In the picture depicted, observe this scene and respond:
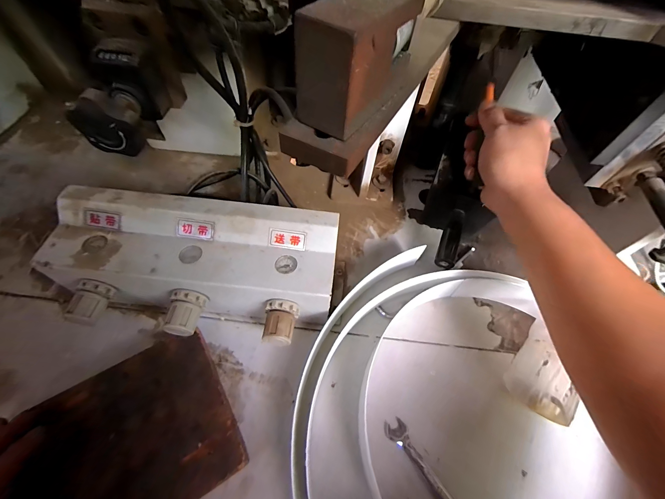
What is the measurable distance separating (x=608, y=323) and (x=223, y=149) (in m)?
0.56

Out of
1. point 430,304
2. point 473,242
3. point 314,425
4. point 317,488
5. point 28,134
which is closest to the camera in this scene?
point 317,488

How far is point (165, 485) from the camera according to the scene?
0.808 ft

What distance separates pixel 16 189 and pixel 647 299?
810mm

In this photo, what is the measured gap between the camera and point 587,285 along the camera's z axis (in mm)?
230

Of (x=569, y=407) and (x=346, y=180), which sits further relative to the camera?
(x=346, y=180)

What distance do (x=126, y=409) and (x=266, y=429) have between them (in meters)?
0.14

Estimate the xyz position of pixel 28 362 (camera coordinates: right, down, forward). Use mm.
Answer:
(-331, 123, 314)

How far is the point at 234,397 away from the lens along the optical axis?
1.009 feet

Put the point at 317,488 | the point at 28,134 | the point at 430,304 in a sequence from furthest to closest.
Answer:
the point at 28,134
the point at 430,304
the point at 317,488

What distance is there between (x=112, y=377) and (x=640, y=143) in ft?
1.93

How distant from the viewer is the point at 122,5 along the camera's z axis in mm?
276

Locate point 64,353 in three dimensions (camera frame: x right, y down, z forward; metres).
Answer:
(-0.297, 0.116, 0.320)

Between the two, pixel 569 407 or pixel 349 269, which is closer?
pixel 569 407

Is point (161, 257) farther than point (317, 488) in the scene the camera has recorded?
Yes

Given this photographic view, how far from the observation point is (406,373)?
330 millimetres

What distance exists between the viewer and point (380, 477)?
275mm

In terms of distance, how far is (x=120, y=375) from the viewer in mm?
295

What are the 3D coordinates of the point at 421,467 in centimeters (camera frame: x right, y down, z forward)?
(8.7, 21.1, 27.9)

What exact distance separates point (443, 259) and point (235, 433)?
296 millimetres

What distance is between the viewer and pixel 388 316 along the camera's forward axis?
358mm

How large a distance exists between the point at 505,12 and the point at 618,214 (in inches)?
12.69

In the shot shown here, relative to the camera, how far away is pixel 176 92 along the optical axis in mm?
335
